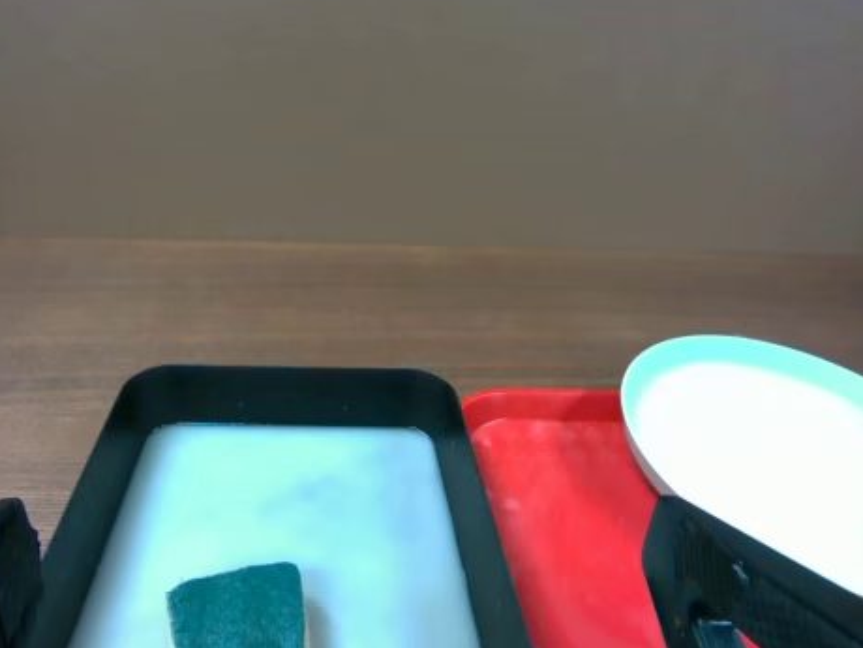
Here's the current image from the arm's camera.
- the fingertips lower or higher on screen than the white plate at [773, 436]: lower
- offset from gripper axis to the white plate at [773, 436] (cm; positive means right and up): [26.3, -15.7]
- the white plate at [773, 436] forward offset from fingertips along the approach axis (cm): 22.9
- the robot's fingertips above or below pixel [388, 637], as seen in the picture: above
